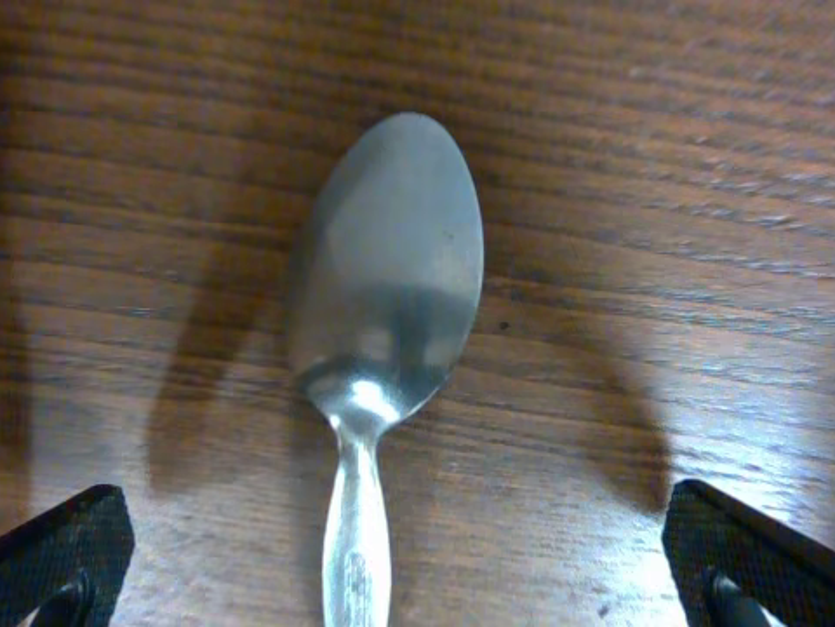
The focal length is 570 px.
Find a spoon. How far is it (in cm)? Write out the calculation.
Location: (390, 253)
Endpoints: (293, 370), (449, 370)
Size in the image = 449 - 293 = 156 px
Actual size: about 2.5 cm
Distance = focal length * actual size / size in the image = 570 * 2.5 / 156 = 9.1 cm
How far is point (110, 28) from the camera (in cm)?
8.2
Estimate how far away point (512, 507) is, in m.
0.10
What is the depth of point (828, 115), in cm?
8.0
